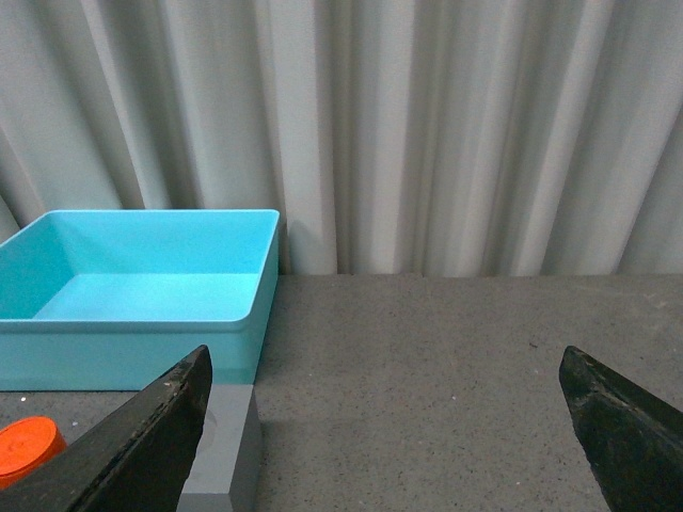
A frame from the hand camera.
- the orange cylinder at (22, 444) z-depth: 29 centimetres.
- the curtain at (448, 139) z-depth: 57 centimetres.
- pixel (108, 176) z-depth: 57 centimetres.
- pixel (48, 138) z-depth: 53 centimetres.
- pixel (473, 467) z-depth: 36 centimetres.
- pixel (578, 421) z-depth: 9 centimetres.
